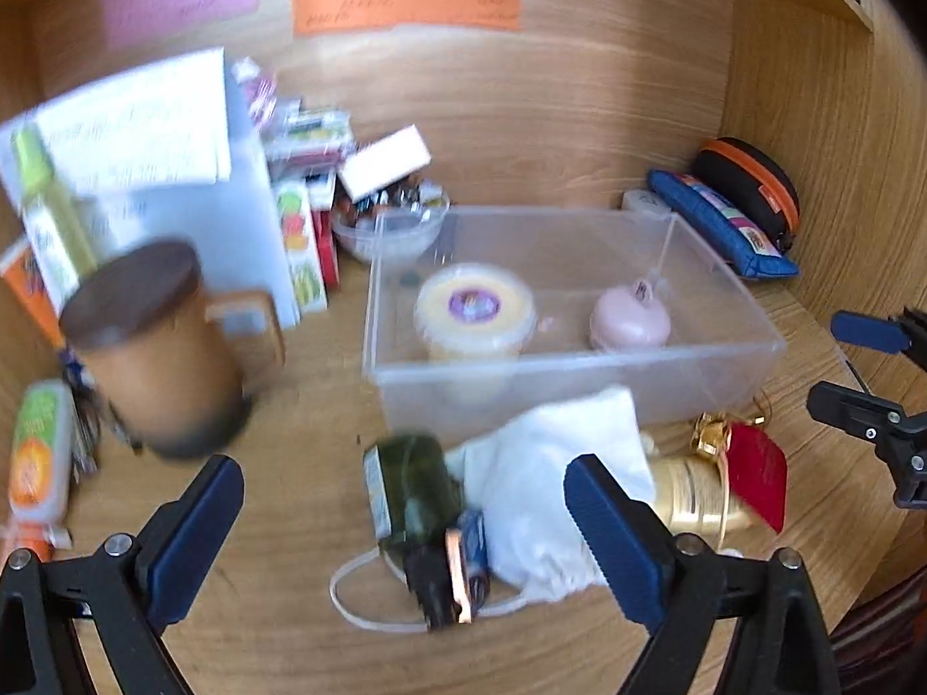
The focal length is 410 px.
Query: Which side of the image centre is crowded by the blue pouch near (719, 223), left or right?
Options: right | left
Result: right
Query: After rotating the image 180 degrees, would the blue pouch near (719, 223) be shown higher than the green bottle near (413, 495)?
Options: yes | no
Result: no
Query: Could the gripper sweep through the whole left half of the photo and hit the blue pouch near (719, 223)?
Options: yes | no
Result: no
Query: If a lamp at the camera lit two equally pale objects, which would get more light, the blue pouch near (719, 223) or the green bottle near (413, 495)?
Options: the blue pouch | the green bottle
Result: the green bottle
